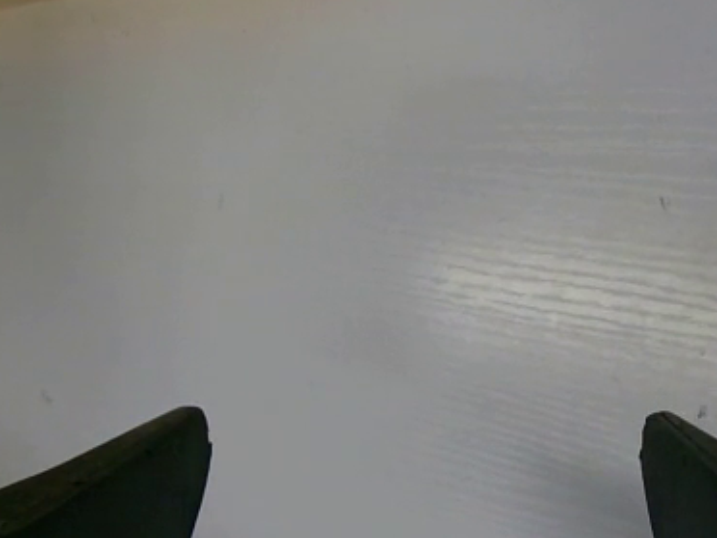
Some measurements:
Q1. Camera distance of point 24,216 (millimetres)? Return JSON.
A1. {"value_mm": 415}

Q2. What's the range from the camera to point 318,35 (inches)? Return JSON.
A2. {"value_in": 12.0}

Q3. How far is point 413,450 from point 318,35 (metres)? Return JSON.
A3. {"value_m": 0.164}

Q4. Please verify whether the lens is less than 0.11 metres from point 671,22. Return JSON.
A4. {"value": false}

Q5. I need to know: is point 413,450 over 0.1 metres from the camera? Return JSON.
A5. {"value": true}

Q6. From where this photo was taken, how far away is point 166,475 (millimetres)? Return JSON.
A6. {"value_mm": 131}

